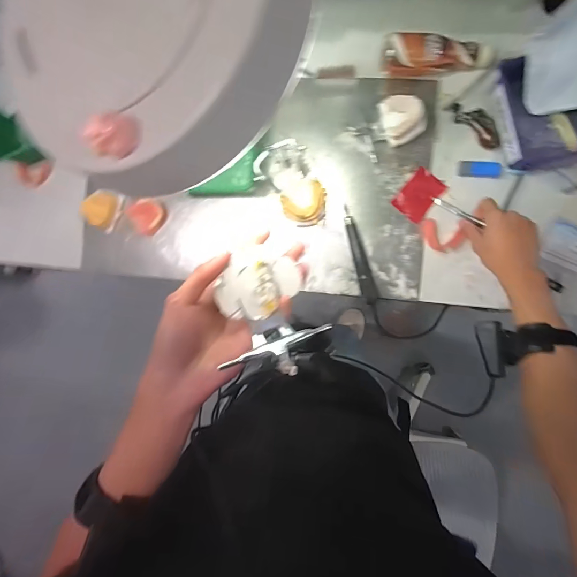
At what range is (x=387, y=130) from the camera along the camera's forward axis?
543mm

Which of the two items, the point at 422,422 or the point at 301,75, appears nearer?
the point at 301,75

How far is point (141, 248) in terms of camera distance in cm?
63.7

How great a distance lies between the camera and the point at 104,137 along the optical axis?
0.613ft

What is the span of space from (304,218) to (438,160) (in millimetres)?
237

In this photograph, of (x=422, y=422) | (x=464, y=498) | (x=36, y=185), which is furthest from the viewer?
(x=422, y=422)

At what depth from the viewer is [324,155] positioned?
589 mm

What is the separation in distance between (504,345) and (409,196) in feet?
0.890

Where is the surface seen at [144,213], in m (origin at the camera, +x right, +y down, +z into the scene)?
(-0.252, -0.134, 0.617)

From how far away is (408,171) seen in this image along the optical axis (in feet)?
1.818

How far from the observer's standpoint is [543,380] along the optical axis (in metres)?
0.373

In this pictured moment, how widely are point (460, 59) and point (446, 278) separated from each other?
340 mm

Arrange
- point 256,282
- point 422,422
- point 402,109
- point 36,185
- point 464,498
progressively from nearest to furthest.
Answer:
1. point 256,282
2. point 402,109
3. point 36,185
4. point 464,498
5. point 422,422

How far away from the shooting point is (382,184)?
0.563m

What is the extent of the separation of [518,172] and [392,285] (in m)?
0.263

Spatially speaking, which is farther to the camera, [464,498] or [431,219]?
[464,498]

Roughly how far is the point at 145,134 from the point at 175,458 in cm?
26.3

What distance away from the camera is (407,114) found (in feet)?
1.718

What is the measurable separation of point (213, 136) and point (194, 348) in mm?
164

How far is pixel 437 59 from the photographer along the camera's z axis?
1.676 ft

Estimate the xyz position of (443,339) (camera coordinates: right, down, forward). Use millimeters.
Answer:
(633, 204, 1403)

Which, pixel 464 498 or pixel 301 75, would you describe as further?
pixel 464 498

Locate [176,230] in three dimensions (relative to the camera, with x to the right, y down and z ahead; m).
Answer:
(-0.199, -0.106, 0.627)
